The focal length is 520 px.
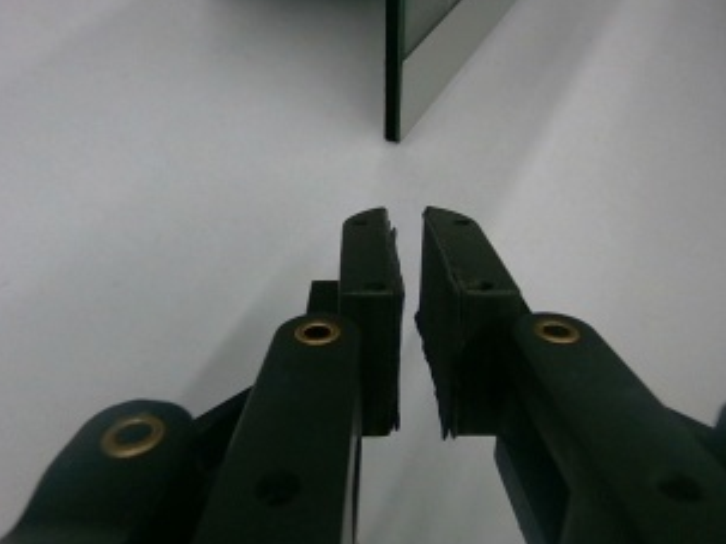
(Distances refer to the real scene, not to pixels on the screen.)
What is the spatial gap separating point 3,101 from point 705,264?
0.710 ft

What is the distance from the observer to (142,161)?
14.5 cm

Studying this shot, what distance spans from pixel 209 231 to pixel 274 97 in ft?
0.174

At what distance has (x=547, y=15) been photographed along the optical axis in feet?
0.692

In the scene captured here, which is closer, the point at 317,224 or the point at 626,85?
the point at 317,224

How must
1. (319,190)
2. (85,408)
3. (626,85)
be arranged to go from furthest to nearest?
(626,85)
(319,190)
(85,408)

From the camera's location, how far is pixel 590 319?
14.6 centimetres

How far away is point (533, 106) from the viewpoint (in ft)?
0.605

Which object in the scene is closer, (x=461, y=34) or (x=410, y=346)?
(x=410, y=346)

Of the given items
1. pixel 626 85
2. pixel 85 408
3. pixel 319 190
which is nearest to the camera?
pixel 85 408

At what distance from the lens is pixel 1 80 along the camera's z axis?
15.0 cm

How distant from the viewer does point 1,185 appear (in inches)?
5.30

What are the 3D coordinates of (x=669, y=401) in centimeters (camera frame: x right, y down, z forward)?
(8.3, 3.5, 13.8)

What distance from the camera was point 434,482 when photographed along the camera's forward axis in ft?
0.391

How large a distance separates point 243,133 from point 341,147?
3.0cm

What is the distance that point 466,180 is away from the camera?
0.534ft

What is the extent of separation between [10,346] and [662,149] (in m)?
0.209

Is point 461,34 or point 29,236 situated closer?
point 29,236

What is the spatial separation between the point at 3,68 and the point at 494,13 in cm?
16.7

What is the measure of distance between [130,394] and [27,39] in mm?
117

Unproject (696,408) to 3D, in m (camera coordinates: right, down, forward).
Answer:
(0.091, 0.037, 0.139)

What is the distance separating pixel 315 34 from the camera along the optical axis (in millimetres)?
181

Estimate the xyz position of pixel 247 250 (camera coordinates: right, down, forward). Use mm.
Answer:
(-30, -6, 138)
